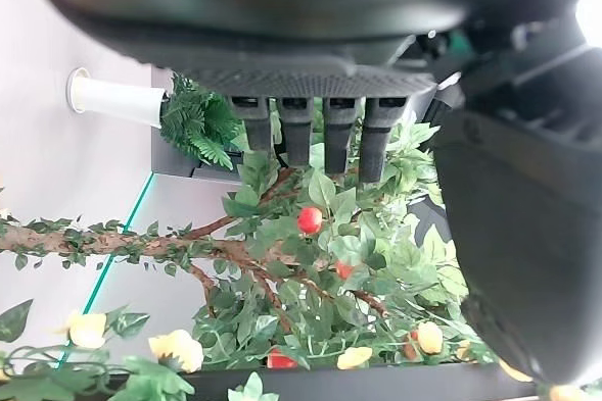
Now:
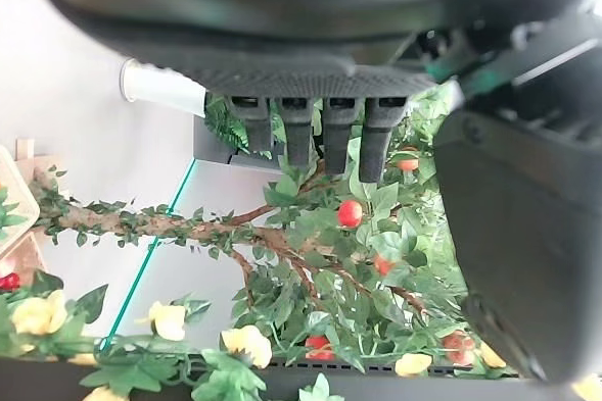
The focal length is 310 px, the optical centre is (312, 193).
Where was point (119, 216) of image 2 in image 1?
[63, 235]
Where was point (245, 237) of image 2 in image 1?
[204, 250]
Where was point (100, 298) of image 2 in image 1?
[24, 314]
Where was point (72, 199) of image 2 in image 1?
[10, 218]
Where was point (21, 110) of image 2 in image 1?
out of view
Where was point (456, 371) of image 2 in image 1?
[399, 361]
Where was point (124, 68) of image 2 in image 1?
[71, 78]
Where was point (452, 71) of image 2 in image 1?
on the gripper
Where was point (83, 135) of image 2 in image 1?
[23, 148]
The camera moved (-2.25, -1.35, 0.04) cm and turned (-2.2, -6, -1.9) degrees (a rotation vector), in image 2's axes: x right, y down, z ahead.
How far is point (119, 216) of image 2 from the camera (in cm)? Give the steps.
In image 1: (63, 235)
Lens distortion: small
With the camera's turn undone = (63, 235) rotated by (2.2, 6, 1.9) degrees = (112, 213)
Disparity in x = 112 - 119 = -7 px, too small to triangulate
Depth ≈ 110.4 cm
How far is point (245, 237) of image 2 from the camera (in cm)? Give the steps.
In image 1: (204, 250)
Lens distortion: small
With the camera's turn undone = (204, 250) rotated by (2.2, 6, 1.9) degrees = (238, 233)
Disparity in x = 238 - 245 = -7 px, too small to triangulate
Depth ≈ 117.1 cm
